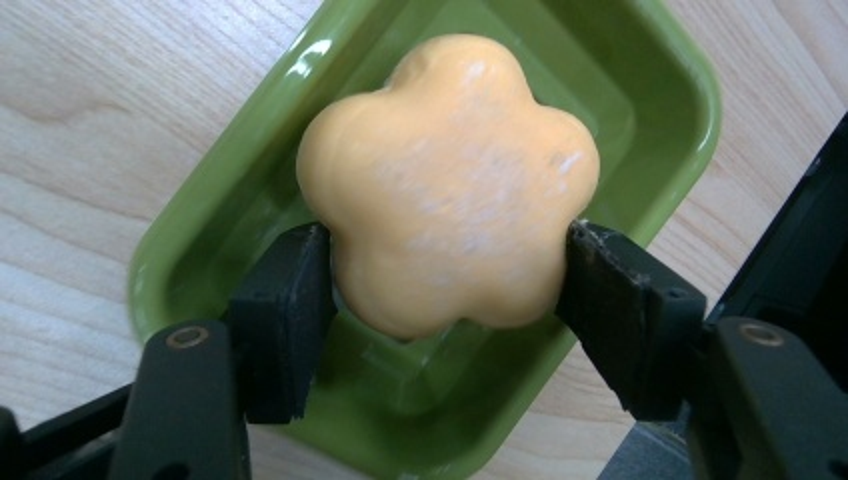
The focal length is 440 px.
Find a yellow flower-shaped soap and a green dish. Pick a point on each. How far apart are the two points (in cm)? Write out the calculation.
Yellow flower-shaped soap: pixel (449, 169), depth ≈ 7.2 cm
Green dish: pixel (419, 405), depth ≈ 12.9 cm
Gap across the image ≈ 6.1 cm
Depth gap = 12.9 − 7.2 = 5.7 cm
Total distance = √(gap across the image² + depth gap²) = √(6.1² + 5.7²) = 8.3 cm
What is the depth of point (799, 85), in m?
0.161
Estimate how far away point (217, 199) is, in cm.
8.0
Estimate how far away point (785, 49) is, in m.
0.156
